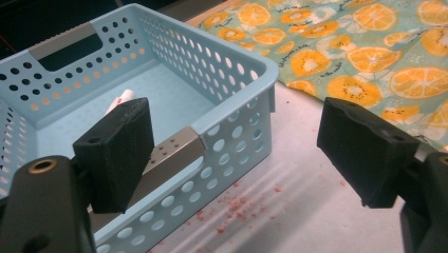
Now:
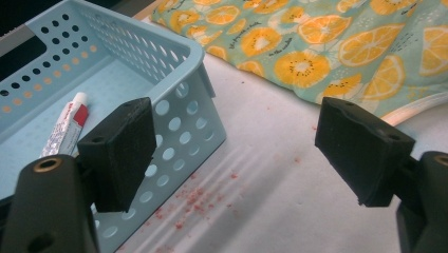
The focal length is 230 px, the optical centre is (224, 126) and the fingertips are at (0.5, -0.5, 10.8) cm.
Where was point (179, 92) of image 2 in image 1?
[248, 103]
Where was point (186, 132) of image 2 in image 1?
[243, 141]
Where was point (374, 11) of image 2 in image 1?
[425, 49]
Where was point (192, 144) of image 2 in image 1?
[244, 154]
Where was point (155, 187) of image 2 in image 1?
[205, 188]
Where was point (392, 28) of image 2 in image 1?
[445, 74]
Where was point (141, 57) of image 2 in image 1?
[195, 65]
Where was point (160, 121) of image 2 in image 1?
[228, 127]
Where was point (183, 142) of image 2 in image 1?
[238, 150]
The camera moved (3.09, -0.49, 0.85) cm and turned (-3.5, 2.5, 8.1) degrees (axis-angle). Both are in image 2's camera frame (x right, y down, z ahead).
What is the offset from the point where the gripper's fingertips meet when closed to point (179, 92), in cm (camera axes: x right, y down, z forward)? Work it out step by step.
In image 1: (248, 103)
Lens distortion: small
Without the rotation = (248, 103) rotated by (3.5, -2.5, -8.1) degrees = (234, 86)
Parallax in x = 234 - 179 = 55 px
Pixels from centre = 234 - 224 = 10 px
Depth = (focal length * move right - pixels from centre * move ahead) / parallax = (230 * 3.09 - 10 * 0.85) / 55 = (710.7 - 8.5) / 55 = 702.2 / 55 = 12.8 cm
Right of the camera = (x - centre x) * depth / focal length = (179 - 224) * 12.8 / 230 = -2.5 cm
Down from the camera = (y - centre y) * depth / focal length = (92 - 126) * 12.8 / 230 = -1.9 cm
From the fingertips = (right, down, depth) - fingertips = (-2.5, -1.9, 12.8) - (0.5, -0.5, 10.8) = (-3.0, -1.4, 2.0) cm
Would the fingertips close on that exact spot? no
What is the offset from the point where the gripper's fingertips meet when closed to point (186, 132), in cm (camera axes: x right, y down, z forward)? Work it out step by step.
In image 1: (243, 141)
Lens distortion: small
Without the rotation = (243, 141) rotated by (3.5, -2.5, -8.1) degrees = (234, 125)
Parallax in x = 234 - 186 = 48 px
Pixels from centre = 234 - 224 = 10 px
Depth = (focal length * move right - pixels from centre * move ahead) / parallax = (230 * 3.09 - 10 * 0.85) / 48 = (710.7 - 8.5) / 48 = 702.2 / 48 = 14.6 cm
Right of the camera = (x - centre x) * depth / focal length = (186 - 224) * 14.6 / 230 = -2.4 cm
Down from the camera = (y - centre y) * depth / focal length = (132 - 126) * 14.6 / 230 = 0.4 cm
From the fingertips = (right, down, depth) - fingertips = (-2.4, 0.4, 14.6) - (0.5, -0.5, 10.8) = (-2.9, 0.9, 3.8) cm
Would the fingertips close on that exact spot? no
